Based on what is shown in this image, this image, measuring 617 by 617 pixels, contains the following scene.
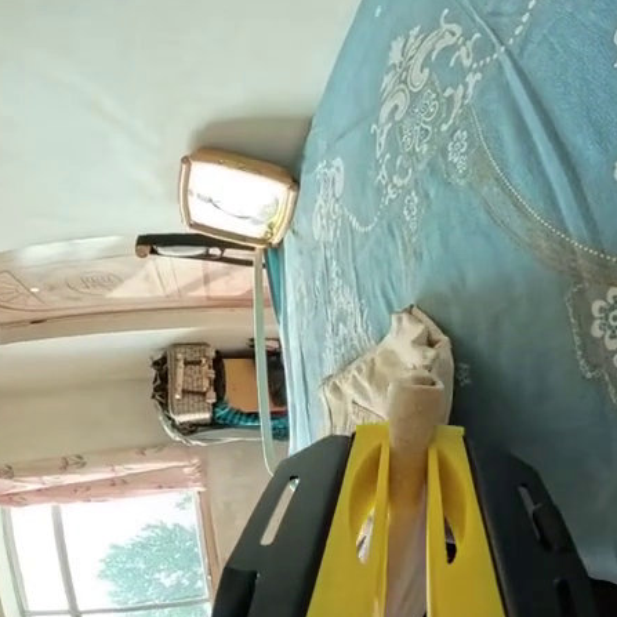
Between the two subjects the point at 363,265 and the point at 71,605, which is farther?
the point at 71,605

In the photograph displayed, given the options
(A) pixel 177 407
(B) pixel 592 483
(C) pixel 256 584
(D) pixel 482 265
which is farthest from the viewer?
(A) pixel 177 407

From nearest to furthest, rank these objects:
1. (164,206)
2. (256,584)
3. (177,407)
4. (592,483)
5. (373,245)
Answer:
(256,584), (592,483), (373,245), (164,206), (177,407)

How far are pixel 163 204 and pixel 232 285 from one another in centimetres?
77.4

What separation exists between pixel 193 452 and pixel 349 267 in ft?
8.64

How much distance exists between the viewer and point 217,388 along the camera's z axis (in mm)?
2491

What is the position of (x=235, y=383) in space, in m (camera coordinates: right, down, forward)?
(-0.483, 0.460, 2.521)

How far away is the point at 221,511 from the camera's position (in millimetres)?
2735

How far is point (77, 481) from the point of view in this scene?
2667 mm

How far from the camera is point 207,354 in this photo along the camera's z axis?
243.3 centimetres

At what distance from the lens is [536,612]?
1.75 inches

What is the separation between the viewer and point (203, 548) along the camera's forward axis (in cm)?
265.0

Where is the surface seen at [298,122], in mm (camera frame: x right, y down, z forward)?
(-42, -480, 990)

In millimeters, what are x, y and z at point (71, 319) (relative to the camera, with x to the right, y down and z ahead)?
(-1402, -29, 2162)

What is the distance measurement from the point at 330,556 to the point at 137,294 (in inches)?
84.78

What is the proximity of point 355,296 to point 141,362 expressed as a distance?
2.48 metres

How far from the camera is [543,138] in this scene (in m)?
0.24

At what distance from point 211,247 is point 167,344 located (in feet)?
3.91

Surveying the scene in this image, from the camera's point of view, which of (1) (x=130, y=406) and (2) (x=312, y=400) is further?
(1) (x=130, y=406)

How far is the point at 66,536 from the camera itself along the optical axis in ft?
8.63

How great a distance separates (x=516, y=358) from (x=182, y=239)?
1401 mm

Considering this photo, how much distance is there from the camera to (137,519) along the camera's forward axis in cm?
273.6
